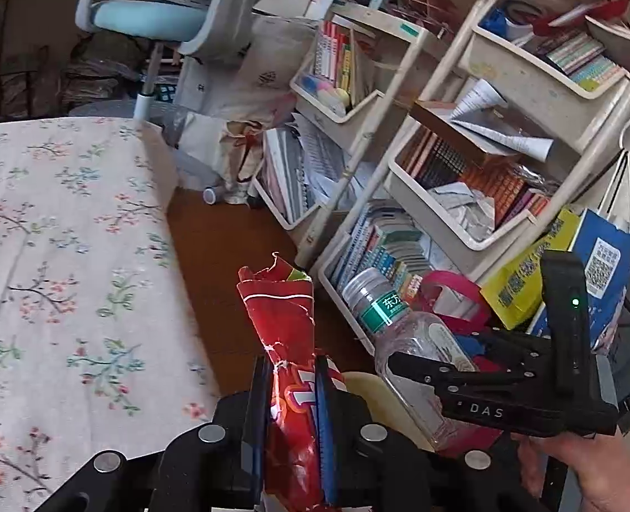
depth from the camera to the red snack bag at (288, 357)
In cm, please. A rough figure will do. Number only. 10
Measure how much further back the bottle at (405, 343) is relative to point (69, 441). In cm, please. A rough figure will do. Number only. 13
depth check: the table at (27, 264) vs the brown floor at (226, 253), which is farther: brown floor
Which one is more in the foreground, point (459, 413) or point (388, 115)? point (459, 413)
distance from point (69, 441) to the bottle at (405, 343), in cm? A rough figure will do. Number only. 23
